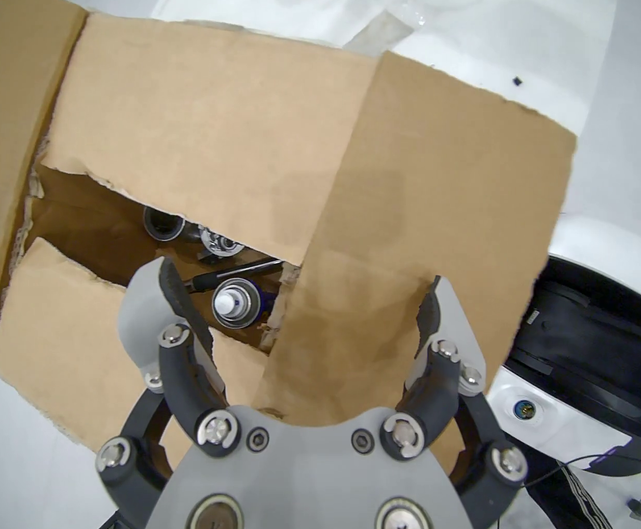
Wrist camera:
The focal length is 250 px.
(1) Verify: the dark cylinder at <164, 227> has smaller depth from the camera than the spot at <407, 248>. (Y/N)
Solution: N
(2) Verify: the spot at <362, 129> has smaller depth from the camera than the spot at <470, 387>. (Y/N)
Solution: N
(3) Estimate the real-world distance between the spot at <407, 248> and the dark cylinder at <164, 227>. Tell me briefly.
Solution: Around 23.9 centimeters, point to point.
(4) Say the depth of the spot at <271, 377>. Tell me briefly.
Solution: Its depth is about 14.0 centimeters.
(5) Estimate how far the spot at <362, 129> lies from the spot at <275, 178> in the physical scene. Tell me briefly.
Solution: 5.6 centimeters or so.
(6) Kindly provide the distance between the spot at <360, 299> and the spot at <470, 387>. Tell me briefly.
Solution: Around 6.4 centimeters.
